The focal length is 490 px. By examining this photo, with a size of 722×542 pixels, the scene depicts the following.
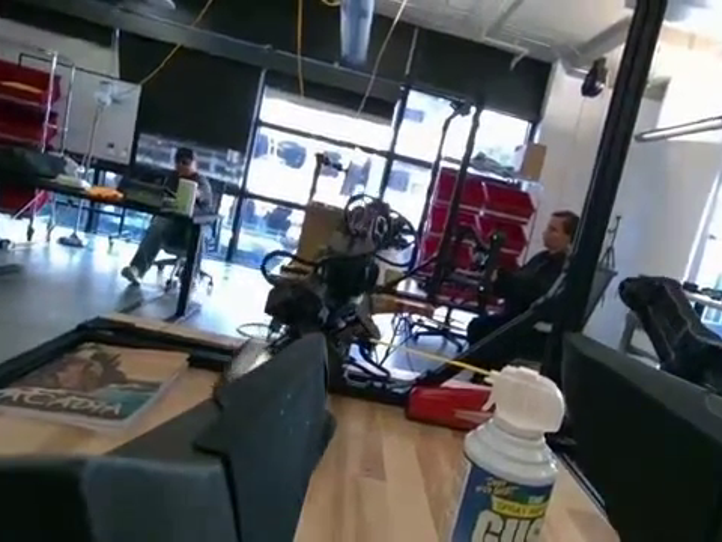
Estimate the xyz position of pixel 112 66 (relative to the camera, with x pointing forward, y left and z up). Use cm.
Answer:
(423.6, 205.7, 169.5)

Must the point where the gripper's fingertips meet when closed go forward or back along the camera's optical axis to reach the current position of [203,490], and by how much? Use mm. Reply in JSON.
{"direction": "back", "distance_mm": 57}

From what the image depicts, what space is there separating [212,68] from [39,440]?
433.0 centimetres

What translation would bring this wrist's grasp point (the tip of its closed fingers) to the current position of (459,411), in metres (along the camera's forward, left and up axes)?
(0.615, -0.130, -0.192)

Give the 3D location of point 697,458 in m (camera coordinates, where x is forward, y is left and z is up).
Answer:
(0.059, -0.044, -0.024)

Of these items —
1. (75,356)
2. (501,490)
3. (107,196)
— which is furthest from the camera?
(107,196)

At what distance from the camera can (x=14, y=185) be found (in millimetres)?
3670

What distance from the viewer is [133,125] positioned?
4.182m

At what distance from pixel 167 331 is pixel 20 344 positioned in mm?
2269

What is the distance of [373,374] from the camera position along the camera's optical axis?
0.803m

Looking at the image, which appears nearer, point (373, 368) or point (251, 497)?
point (251, 497)

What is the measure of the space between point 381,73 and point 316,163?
3.339 ft

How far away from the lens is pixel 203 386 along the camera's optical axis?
703mm

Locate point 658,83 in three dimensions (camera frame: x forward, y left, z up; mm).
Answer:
(3922, -2525, 1595)

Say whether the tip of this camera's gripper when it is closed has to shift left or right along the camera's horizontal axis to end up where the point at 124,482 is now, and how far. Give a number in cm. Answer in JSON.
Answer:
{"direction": "left", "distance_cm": 3.8}

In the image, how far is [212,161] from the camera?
433.5 cm

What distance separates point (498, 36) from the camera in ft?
13.967

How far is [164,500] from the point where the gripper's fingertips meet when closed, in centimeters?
7.4

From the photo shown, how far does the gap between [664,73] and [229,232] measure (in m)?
3.879

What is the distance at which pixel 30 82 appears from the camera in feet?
13.130

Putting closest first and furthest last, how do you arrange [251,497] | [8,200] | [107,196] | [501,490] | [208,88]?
[251,497]
[501,490]
[107,196]
[8,200]
[208,88]

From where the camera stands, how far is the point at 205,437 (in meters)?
0.063

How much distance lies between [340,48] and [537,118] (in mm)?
1912

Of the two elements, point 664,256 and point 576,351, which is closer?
point 576,351

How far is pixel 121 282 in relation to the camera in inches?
160.54

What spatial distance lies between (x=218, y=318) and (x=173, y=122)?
1877 millimetres

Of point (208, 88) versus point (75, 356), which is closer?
point (75, 356)
